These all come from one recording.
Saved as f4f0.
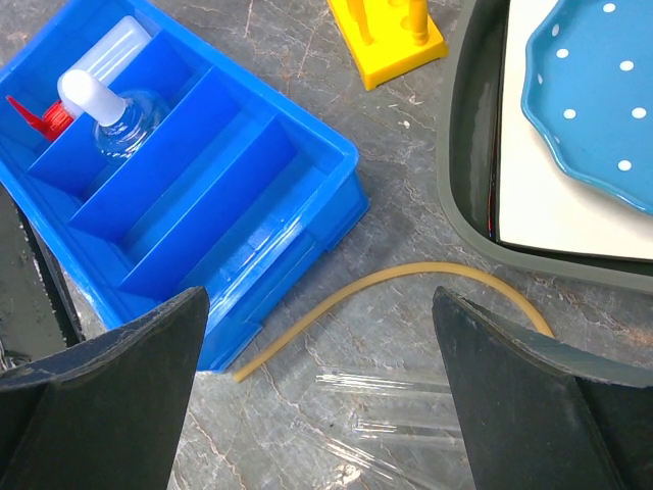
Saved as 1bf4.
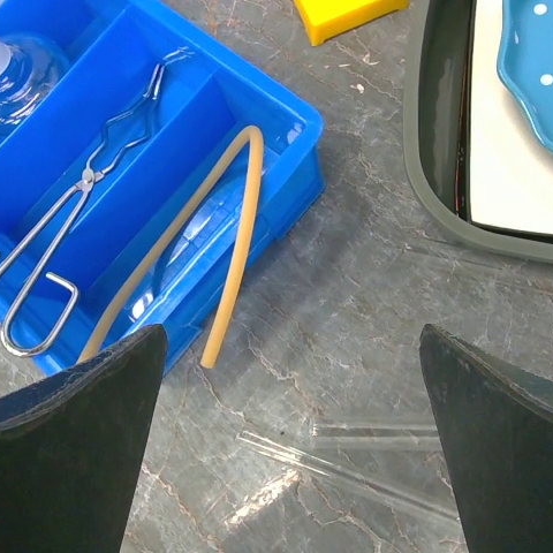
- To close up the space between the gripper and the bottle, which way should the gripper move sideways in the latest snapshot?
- left
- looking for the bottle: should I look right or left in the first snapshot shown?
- left
